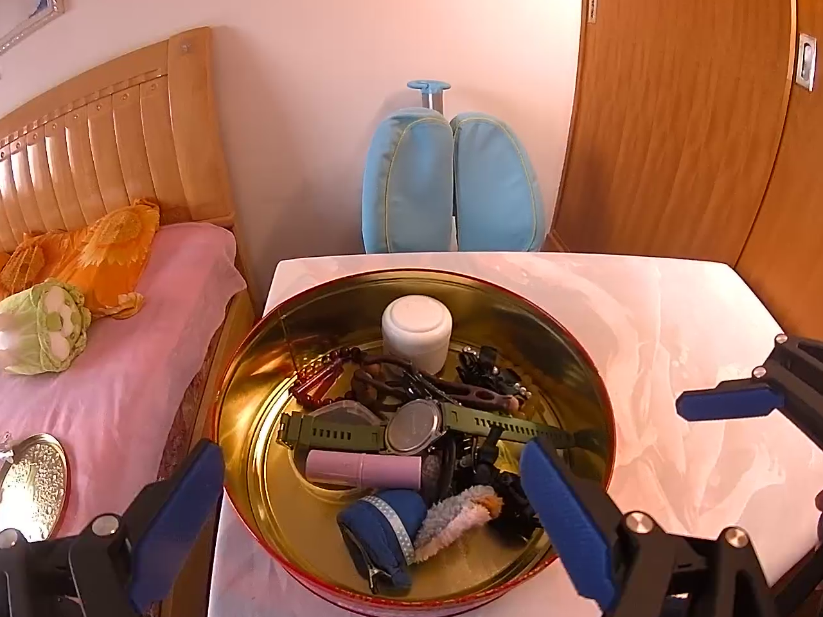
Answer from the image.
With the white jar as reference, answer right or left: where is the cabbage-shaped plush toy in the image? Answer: left
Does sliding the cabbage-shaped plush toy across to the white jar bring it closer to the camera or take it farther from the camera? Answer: closer
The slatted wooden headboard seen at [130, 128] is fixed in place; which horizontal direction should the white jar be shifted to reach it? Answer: left
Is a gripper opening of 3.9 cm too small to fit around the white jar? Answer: yep
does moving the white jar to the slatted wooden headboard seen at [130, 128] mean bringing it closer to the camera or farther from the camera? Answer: farther
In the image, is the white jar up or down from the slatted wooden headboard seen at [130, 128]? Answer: down
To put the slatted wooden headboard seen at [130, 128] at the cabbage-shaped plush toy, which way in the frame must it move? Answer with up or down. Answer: down
